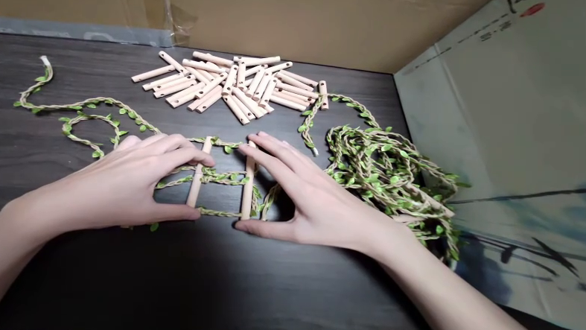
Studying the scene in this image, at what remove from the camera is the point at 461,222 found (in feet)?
1.091

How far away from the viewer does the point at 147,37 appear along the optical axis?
258mm

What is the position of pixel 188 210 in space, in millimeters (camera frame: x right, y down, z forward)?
(-100, 59, 227)

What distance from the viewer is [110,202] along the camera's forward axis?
0.160m

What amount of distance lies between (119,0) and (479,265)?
0.543m

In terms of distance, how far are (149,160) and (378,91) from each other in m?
0.359

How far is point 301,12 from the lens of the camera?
0.265 metres

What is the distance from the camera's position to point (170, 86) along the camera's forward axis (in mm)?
264

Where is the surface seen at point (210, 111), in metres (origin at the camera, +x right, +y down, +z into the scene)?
(-0.105, -0.091, 0.286)

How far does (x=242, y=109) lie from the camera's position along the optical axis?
29.3 centimetres

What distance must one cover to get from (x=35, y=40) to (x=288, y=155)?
402 millimetres

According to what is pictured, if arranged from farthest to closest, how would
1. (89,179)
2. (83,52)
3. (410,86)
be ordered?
(410,86)
(83,52)
(89,179)

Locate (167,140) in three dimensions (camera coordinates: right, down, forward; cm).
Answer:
(-12.6, -3.1, 22.1)

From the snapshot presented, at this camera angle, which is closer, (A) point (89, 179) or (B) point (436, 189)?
(A) point (89, 179)

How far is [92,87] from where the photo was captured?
0.768 ft

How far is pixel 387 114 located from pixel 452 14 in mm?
168

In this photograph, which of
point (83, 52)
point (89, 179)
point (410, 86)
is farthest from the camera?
point (410, 86)

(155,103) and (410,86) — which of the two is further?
(410,86)

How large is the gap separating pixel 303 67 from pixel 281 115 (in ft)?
0.390

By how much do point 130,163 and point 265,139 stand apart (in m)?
0.156

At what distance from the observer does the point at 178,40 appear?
0.909 ft

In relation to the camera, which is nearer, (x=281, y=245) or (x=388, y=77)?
(x=281, y=245)

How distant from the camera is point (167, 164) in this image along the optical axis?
0.633 ft
